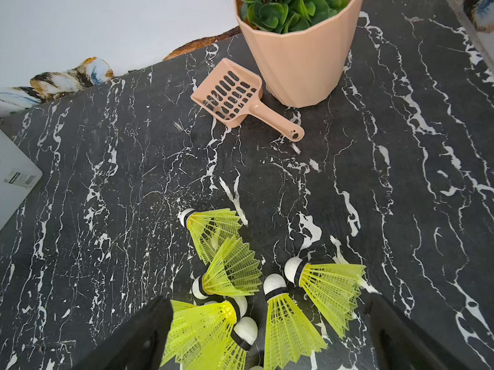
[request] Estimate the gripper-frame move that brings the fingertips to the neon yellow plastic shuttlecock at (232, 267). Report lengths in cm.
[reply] 4.9 cm to the left, then 11.4 cm down, then 13.0 cm forward
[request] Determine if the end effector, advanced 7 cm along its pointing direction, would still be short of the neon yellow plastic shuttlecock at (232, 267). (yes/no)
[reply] yes
